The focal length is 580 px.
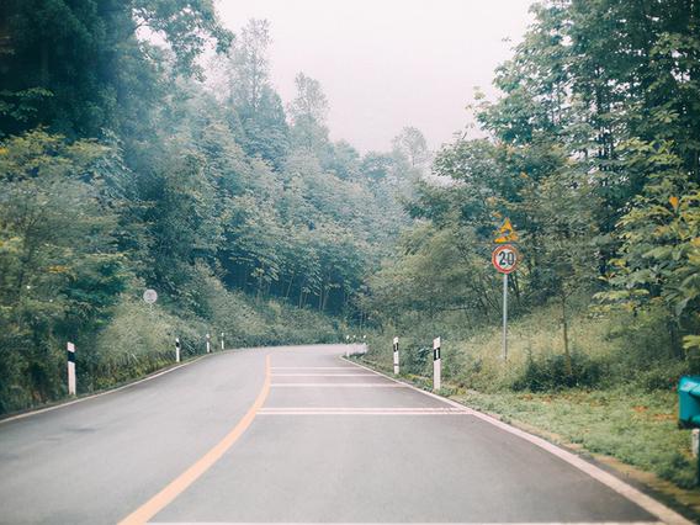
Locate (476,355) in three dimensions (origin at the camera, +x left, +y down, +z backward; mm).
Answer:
(-2969, 2191, -13822)

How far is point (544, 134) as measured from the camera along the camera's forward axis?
18.9 m

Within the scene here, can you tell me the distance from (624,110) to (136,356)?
48.9 feet

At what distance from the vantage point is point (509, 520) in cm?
394

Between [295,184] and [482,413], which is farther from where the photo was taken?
[295,184]

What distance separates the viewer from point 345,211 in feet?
256

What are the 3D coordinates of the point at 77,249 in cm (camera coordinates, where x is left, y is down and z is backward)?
(635, -30, -1339)

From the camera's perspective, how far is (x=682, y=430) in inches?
259

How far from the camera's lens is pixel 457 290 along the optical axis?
19.8 meters

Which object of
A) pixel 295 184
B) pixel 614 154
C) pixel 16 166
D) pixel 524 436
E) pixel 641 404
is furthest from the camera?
pixel 295 184

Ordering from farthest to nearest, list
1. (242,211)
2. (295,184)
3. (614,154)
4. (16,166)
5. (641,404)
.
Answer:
(295,184), (242,211), (614,154), (16,166), (641,404)

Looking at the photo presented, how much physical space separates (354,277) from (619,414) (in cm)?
5998

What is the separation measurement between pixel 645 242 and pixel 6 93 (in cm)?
1925

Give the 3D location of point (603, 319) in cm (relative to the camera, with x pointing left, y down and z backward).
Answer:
(-593, 134, -1385)

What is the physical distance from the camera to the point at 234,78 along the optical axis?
7729 cm

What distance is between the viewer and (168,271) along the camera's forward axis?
34555 mm

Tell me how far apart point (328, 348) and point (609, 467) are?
1435 inches

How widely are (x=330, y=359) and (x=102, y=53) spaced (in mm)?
15497

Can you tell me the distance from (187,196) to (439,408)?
86.6 ft

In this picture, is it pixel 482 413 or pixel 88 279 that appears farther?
pixel 88 279

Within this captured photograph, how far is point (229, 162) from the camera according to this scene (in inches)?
2296

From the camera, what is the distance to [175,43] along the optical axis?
86.5 ft
